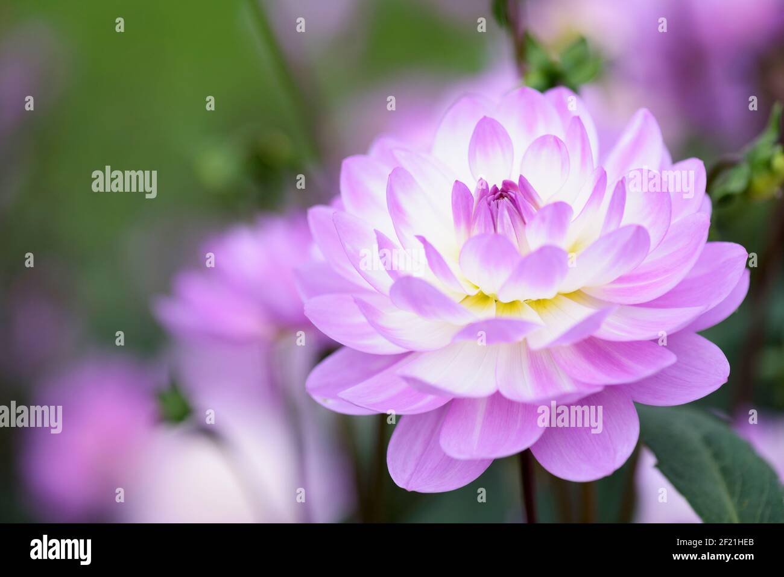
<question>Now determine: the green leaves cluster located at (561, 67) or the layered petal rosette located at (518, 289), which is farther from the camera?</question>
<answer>The green leaves cluster.</answer>
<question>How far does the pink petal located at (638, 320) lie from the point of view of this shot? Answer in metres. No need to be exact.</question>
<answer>Roughly 0.30m.</answer>
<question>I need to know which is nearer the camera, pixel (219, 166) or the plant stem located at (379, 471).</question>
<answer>The plant stem located at (379, 471).</answer>
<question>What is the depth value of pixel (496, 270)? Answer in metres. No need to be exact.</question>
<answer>Roughly 0.30m.</answer>
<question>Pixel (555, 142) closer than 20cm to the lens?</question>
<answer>No.</answer>
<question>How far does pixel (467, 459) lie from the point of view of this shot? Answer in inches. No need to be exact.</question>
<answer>Roughly 11in.</answer>
